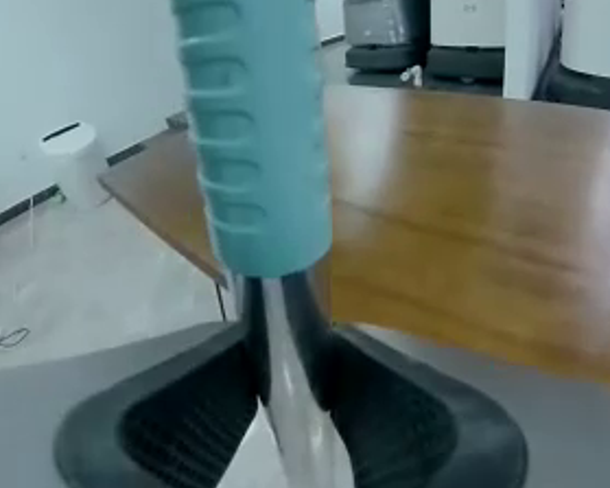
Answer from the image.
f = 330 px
Question: how far is the point at <346, 7> from the point at <101, 272> in real life
Report lengths in m. No need to be exact. Leave out the unit.
Answer: 2.5

Question: The point at <101, 272> — depth, in m? No need to be exact. Leave out the unit.
Answer: 1.6

Question: Which one is more distant from the lens: the point at <167, 261> or the point at <427, 106>?
Answer: point at <167, 261>

Question: Find the real distance, not the image one, between the point at <370, 285> and the point at <167, 261>. Report lengths in m. No need to be exact. Leave out the unit.
Answer: 1.4

Question: What is the depth value of the point at <346, 7>, in m? No need to be exact. Leave out the unit.
Answer: 2.2

Question: How far does the point at <42, 224> sit from the point at <427, 106>, in m? No need to be exact. Leave out the unit.
Answer: 2.6

Question: Depth estimate for the point at <370, 285>, please. Report lengths in m. No need to be exact. Leave out the unit.
Answer: 0.3

Question: what depth is the point at <125, 305> at
Report lengths in m. No need to be exact. Leave out the unit.
Answer: 1.4

